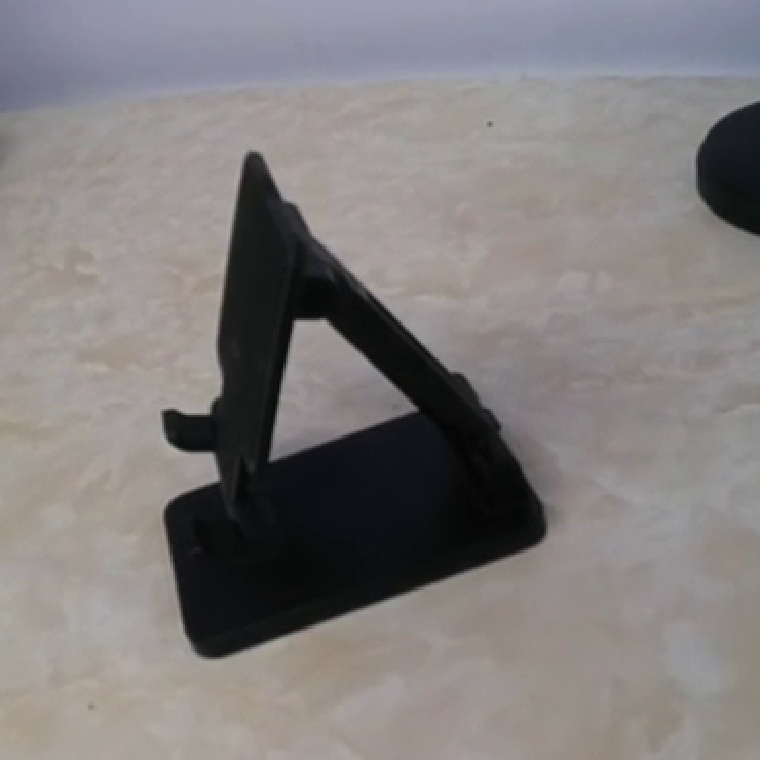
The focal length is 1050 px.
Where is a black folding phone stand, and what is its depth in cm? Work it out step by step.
Location: (368, 516)
Edges: (236, 210), (375, 601)
Size in the image = √((375 - 236)² + (601 - 210)²) = 415 px
Actual size ≈ 12.0 cm
Depth = focal length × actual size / size in the image = 1050 × 12.0 / 415 = 30.4 cm
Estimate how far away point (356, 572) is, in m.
0.31
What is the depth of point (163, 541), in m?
0.36
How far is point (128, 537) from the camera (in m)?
0.36
